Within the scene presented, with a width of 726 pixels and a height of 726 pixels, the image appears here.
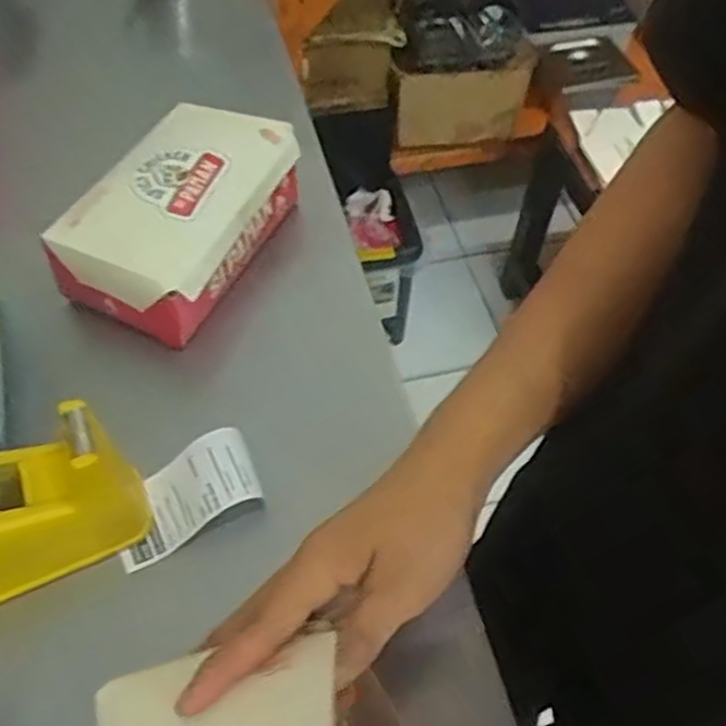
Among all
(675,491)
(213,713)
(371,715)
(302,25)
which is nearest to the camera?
(213,713)

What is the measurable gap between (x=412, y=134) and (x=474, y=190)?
0.469 m

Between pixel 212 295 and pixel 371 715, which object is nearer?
pixel 371 715

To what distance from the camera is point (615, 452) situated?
0.556 meters

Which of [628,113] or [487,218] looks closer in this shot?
[628,113]

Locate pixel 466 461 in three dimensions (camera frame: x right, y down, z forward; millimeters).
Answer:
(49, 47, 360)

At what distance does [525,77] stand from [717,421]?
3.777 ft

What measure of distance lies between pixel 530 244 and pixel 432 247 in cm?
27.4

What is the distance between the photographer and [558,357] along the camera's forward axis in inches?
14.20

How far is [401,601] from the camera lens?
1.125 ft

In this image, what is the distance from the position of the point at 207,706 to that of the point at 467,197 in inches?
66.75

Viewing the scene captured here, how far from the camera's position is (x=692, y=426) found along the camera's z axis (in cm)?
53.9

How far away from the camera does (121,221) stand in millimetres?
532

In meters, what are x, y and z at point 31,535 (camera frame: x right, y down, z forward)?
(-0.185, 0.096, 0.424)

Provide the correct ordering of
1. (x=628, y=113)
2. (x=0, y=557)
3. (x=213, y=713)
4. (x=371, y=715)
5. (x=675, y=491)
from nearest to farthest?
1. (x=213, y=713)
2. (x=371, y=715)
3. (x=0, y=557)
4. (x=675, y=491)
5. (x=628, y=113)

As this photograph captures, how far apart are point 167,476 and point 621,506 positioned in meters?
0.324

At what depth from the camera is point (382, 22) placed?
1.358 m

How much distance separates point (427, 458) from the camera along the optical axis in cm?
37.1

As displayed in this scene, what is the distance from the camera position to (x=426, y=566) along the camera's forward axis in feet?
1.143

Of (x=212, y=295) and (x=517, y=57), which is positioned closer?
(x=212, y=295)

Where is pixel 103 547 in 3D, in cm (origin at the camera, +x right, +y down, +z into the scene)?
(-15.6, 11.1, 45.9)

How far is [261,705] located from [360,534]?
0.276 feet

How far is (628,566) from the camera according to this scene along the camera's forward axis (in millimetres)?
554
